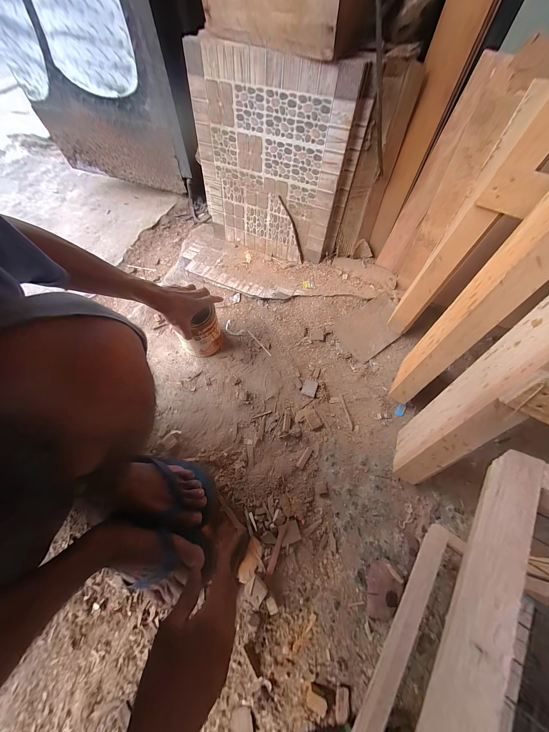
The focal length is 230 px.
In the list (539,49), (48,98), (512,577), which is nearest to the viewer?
(512,577)

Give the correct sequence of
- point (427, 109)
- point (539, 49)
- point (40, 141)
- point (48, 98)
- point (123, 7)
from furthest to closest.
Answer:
point (40, 141) > point (48, 98) > point (123, 7) > point (427, 109) > point (539, 49)

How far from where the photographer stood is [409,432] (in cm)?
48.5

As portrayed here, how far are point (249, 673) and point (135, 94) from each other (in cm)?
149.1

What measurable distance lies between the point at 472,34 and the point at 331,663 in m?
1.086

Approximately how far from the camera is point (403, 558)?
430mm

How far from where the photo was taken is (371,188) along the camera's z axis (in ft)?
1.960

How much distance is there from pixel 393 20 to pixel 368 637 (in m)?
1.080

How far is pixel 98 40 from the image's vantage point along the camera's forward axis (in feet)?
2.204

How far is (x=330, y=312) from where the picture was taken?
0.682 metres

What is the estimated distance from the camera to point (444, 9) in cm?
40.9

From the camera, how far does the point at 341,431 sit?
0.556 metres

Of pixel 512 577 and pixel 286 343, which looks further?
pixel 286 343

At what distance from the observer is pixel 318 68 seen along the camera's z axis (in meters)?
0.445

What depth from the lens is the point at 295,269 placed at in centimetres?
73.6

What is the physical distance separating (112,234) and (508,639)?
127.1cm

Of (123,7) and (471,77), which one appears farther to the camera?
(123,7)

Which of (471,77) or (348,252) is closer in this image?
(471,77)

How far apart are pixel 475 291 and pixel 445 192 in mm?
333

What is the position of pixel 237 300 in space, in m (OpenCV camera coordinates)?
(-0.114, -0.199, 0.714)

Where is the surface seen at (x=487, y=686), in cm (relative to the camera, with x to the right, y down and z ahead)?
(9.0, 13.5, 9.9)

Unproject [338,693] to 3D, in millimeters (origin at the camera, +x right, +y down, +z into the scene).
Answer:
(98, 496, 354)

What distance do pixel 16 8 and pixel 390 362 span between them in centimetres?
149.5
